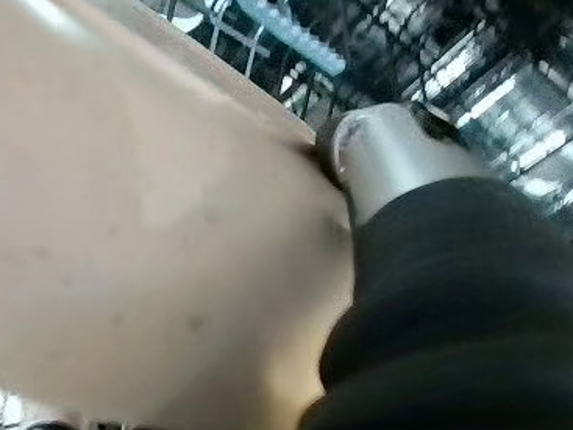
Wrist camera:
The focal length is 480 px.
Could you estimate how far the surface at (103, 211) is from the camera (inches)? -> 2.7
So how far away from us is the surface at (180, 290) in this picture (inches)? -> 3.0
Next, the distance between the surface at (166, 258) and the surface at (545, 407). In inches, please. -> 2.0
Between the surface at (222, 308) and the surface at (103, 211), how far is it (inches)? -> 1.0
